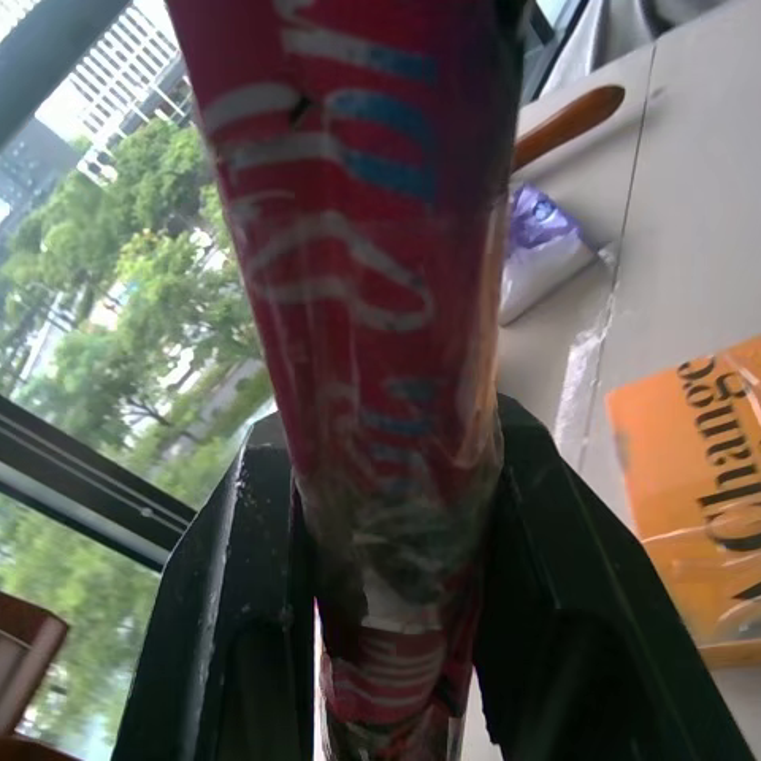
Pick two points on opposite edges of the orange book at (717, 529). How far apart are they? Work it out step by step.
Physical size ≈ 14.1 cm
Opposite edges: (717, 354), (717, 666)
Apparent size = 666 - 354 = 312 px
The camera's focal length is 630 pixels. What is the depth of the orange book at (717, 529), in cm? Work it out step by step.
Distance from the camera = focal length × physical size / apparent size = 630 × 14.1 / 312 = 28.5 cm
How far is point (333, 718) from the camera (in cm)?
8.0
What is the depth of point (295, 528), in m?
0.064
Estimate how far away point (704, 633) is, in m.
0.249
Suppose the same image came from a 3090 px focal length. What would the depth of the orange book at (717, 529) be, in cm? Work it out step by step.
Distance from the camera = focal length × physical size / apparent size = 3090 × 14.1 / 312 = 139.6 cm
